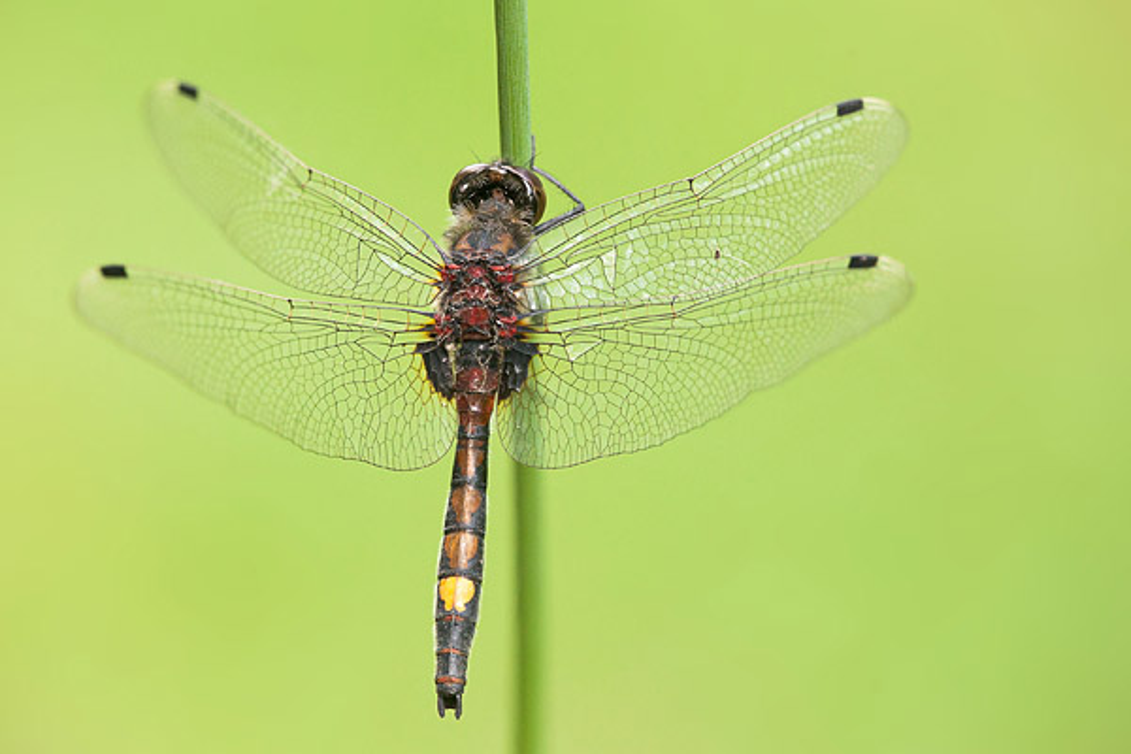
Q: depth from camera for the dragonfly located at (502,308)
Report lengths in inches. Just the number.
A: 4.1
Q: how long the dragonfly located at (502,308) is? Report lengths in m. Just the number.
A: 0.057
